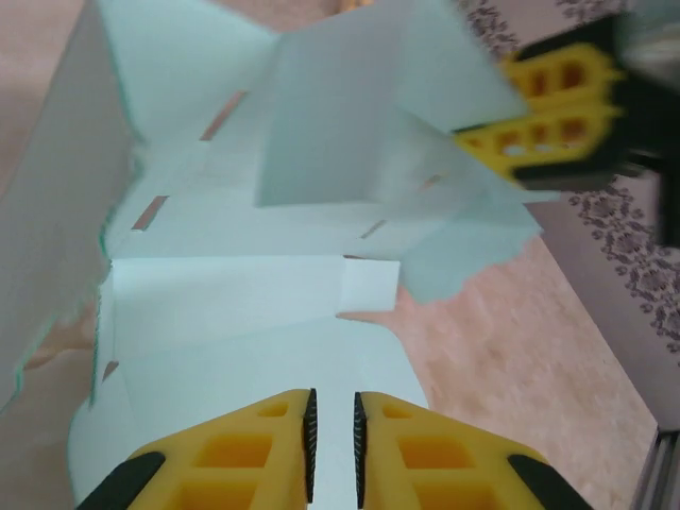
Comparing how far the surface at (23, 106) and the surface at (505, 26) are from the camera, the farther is the surface at (505, 26).
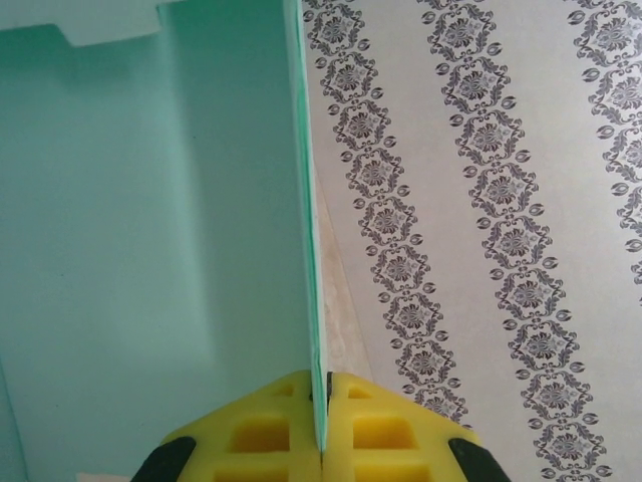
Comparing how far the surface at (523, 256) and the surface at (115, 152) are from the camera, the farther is the surface at (523, 256).
